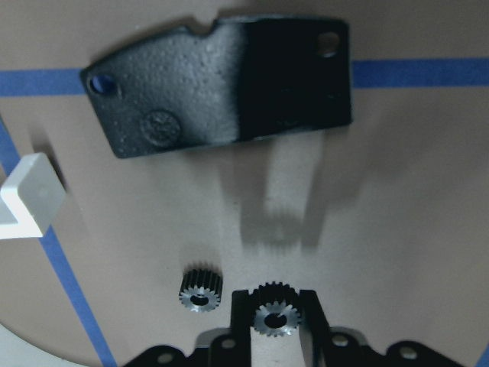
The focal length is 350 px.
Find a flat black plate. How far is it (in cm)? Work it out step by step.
Position in the image: (230, 85)
Edge pixels: (91, 102), (349, 62)
Span in pixels = √((349 − 91)² + (102 − 62)²) = 261 px
Physical span ≈ 8.8 cm
Distance from the camera = focal length × physical span / span in pixels = 350 × 8.8 / 261 = 11.8 cm
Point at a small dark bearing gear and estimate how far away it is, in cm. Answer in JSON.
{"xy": [275, 318], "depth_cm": 14.9}
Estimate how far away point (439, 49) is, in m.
0.12
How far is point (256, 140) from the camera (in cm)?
14.0
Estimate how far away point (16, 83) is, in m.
0.13
